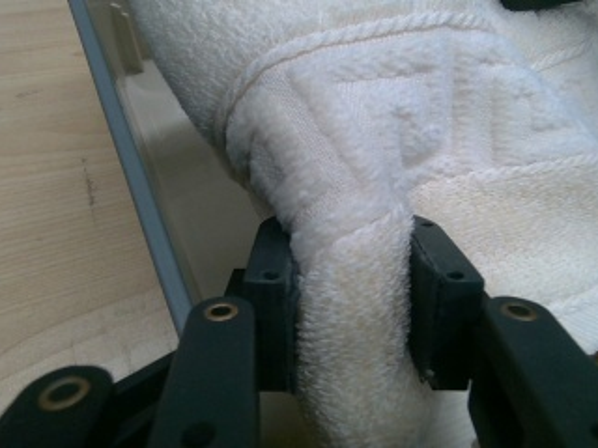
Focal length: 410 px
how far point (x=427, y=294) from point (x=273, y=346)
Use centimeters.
3.1 centimeters
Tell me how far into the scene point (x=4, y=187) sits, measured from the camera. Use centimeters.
19.4 centimeters
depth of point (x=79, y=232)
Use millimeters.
188 millimeters
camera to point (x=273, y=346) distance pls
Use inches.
3.1 inches
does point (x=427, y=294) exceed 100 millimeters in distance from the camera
no
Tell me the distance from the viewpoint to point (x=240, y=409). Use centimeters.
5.0 centimeters
